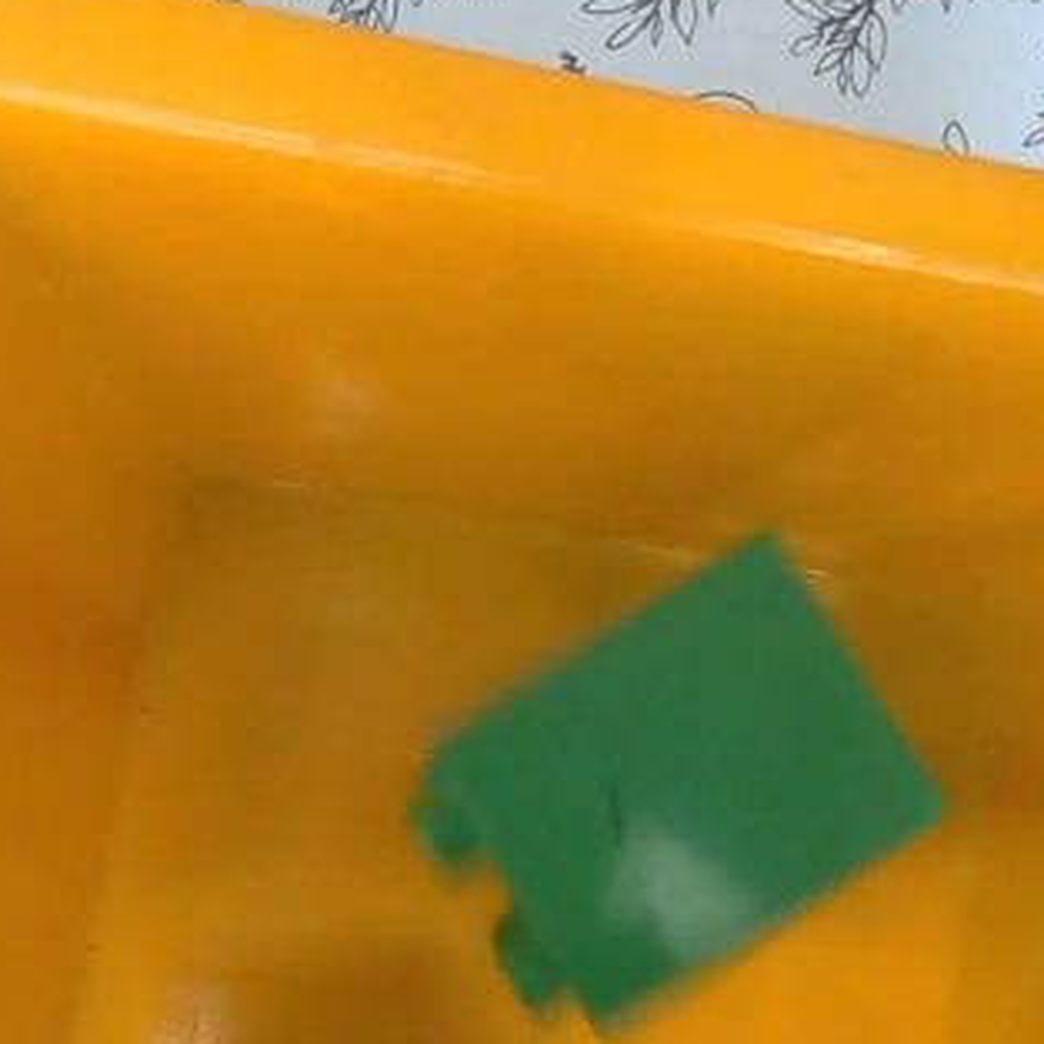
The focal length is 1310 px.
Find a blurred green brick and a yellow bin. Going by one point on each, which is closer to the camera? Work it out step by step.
Blurred green brick: at (685, 775), depth ≈ 10.9 cm
Yellow bin: at (668, 138), depth ≈ 8.0 cm
Comparison: 8.0 < 10.9
Answer: yellow bin
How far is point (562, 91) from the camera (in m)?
0.080
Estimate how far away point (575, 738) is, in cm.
10.9
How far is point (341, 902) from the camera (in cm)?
14.6
